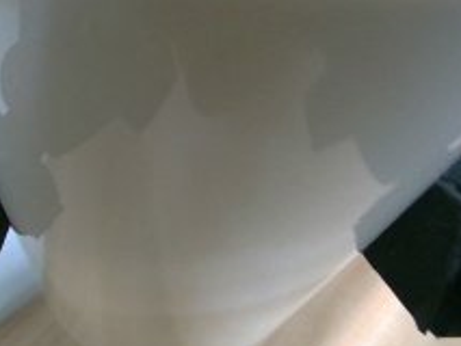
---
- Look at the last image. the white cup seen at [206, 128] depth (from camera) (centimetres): 4.7
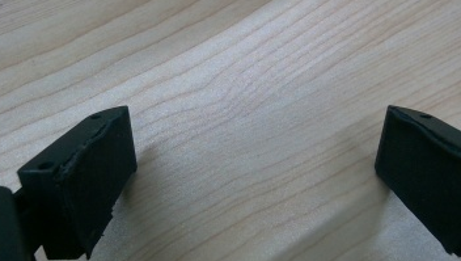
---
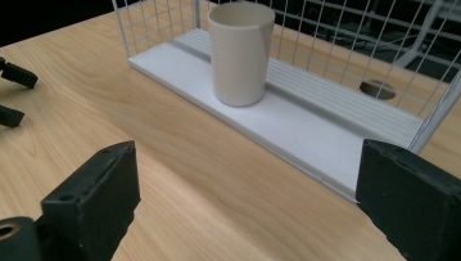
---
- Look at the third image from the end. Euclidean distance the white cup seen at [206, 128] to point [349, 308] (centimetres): 18.7
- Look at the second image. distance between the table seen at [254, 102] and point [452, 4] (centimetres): 11.1
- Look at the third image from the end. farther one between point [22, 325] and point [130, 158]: point [22, 325]
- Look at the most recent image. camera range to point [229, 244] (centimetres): 23.8
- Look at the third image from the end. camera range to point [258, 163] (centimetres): 5.1
